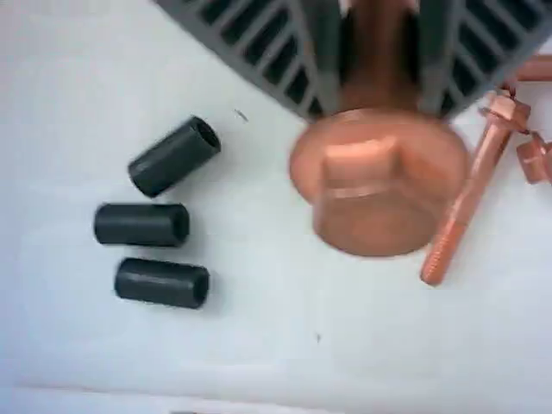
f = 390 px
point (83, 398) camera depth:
27.9 cm.
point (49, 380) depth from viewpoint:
27.5 cm.
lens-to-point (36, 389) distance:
27.2 cm.
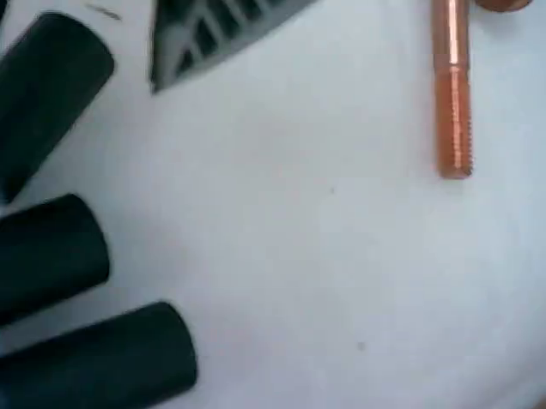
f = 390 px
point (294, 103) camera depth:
14.7 cm.
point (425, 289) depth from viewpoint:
15.3 cm.
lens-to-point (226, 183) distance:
14.1 cm.
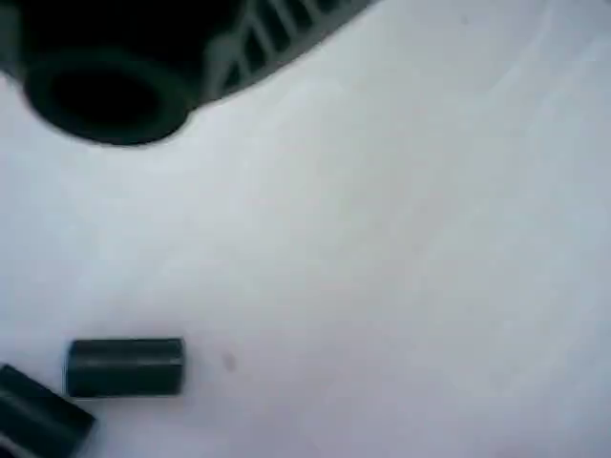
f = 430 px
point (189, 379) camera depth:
28.7 cm.
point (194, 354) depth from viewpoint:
29.0 cm.
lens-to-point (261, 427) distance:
28.6 cm.
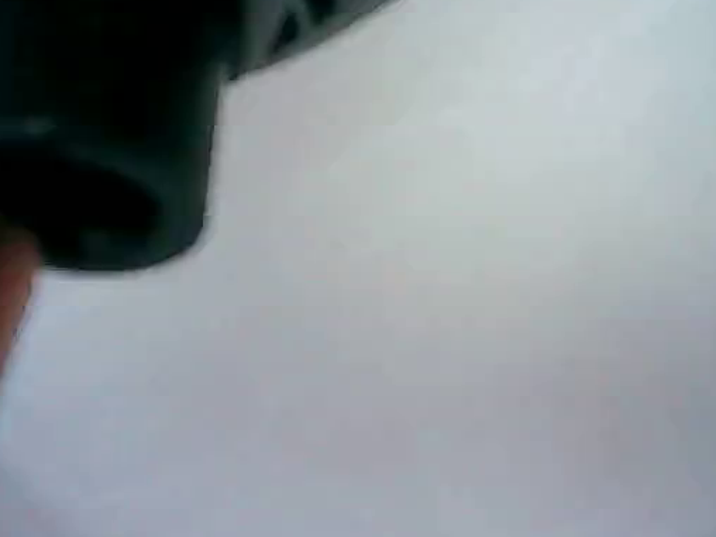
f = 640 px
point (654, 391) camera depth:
20.2 cm.
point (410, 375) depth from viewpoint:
20.2 cm.
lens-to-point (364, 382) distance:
20.4 cm.
